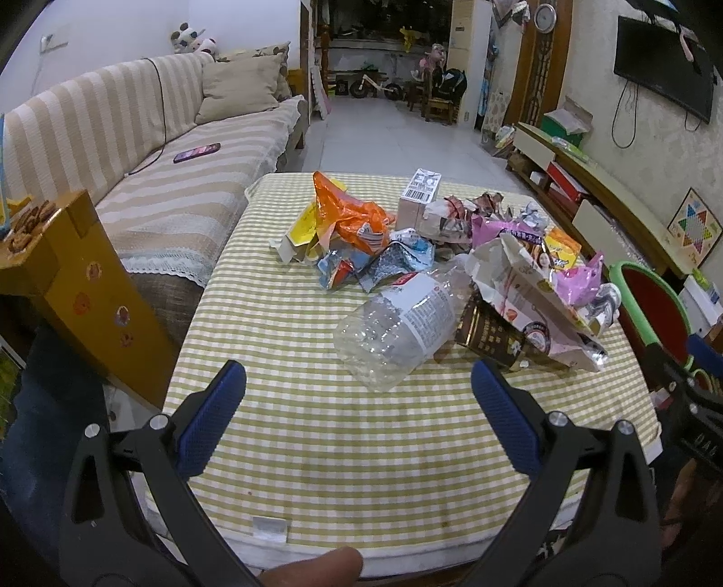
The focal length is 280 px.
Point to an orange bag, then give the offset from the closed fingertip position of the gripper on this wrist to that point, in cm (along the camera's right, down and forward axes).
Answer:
(350,217), offset (-0.9, -9.8, 13.0)

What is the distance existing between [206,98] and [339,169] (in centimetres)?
90.2

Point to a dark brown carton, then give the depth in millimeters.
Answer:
(490, 337), 195 millimeters

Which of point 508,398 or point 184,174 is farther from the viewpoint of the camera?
point 184,174

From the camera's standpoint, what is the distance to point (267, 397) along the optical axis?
195 mm

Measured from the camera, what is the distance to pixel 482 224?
0.259 metres

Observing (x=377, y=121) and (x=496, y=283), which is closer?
(x=496, y=283)

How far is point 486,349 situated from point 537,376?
0.087 m

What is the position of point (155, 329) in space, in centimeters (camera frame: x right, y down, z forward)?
(-27.7, 6.3, 29.7)

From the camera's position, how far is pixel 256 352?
0.222 metres

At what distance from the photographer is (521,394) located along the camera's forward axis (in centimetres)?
7.7

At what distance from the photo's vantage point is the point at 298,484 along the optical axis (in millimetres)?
151

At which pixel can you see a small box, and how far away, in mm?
[418, 194], 326 mm

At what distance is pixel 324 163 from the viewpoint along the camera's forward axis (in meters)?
1.598

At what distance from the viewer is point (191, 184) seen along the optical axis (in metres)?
0.569

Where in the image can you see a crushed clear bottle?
(398, 325)

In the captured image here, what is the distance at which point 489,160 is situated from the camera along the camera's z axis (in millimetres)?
1925

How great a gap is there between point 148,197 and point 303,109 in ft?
4.096

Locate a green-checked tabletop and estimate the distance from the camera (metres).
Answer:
[316,434], 0.179 metres

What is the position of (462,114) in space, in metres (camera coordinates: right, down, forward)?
(1.153, -1.902, 2.560)

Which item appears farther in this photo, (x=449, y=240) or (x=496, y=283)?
(x=449, y=240)

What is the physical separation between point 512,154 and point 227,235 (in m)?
2.031
